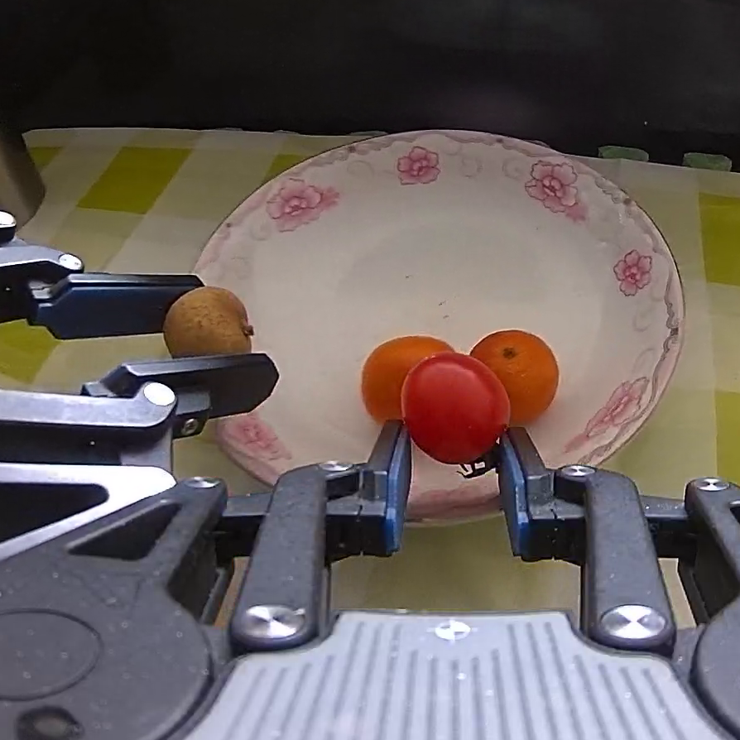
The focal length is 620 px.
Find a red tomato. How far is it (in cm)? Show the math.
Pixel: (456, 402)
Endpoints: (413, 367), (492, 446)
Size in the image = √((492 − 413)² + (446 − 367)²) = 112 px
Actual size ≈ 2.6 cm
Depth = focal length × actual size ÷ size in the image = 620 × 2.6 ÷ 112 = 14.4 cm
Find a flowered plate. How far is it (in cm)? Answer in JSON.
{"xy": [456, 238], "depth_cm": 26.6}
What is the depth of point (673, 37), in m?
0.265
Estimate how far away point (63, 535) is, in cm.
6.5
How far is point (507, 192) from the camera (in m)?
0.273
